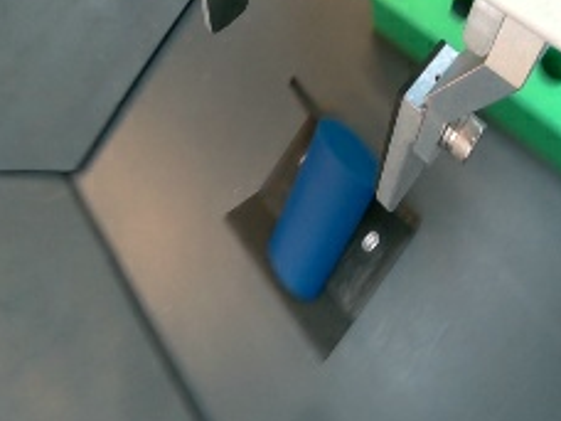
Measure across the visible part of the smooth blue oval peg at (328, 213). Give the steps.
Physical size ≈ 5.3 cm
Endpoints: (288, 197), (356, 225)
Apparent size = √((356 − 288)² + (225 − 197)²) = 74 px
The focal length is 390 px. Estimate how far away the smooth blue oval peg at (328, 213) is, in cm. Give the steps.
Depth = focal length × physical size ÷ apparent size = 390 × 5.3 ÷ 74 = 27.9 cm
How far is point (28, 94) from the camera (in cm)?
39.2
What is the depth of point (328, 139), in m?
0.26
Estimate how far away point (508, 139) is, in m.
0.31
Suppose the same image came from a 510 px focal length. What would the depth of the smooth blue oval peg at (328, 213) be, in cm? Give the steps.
Depth = focal length × physical size ÷ apparent size = 510 × 5.3 ÷ 74 = 36.5 cm
